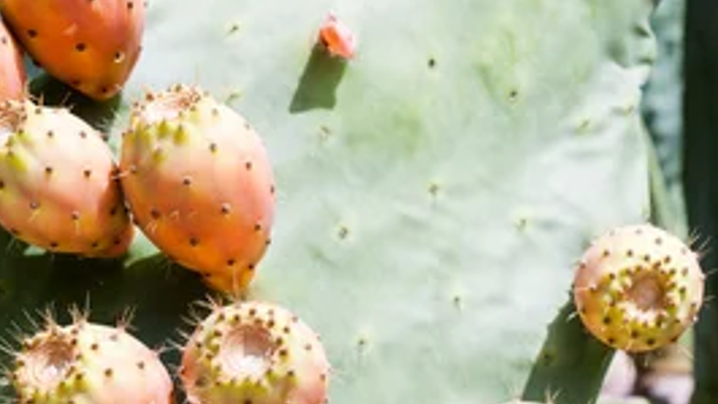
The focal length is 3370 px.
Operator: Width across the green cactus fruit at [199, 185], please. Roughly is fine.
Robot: 5 centimetres.
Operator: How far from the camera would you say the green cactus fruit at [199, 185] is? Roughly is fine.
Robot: 107 centimetres.
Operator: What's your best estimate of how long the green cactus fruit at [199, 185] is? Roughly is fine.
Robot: 7 centimetres.
